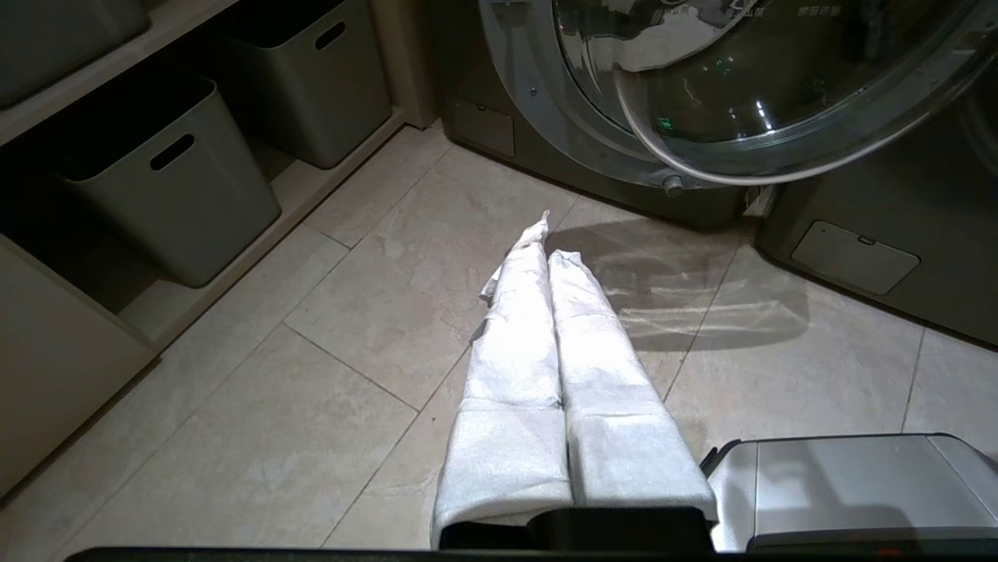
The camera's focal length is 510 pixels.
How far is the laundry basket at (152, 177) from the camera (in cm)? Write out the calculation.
True size ≈ 24.1 cm
Endpoints: (110, 219), (225, 106)
Size in pixels = sqrt((225 - 110)^2 + (219 - 106)^2) = 161 px
Distance from the camera = focal length * true size / size in pixels = 510 * 24.1 / 161 = 76.3 cm
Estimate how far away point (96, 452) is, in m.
0.82
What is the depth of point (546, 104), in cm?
55.6
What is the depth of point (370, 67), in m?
1.05
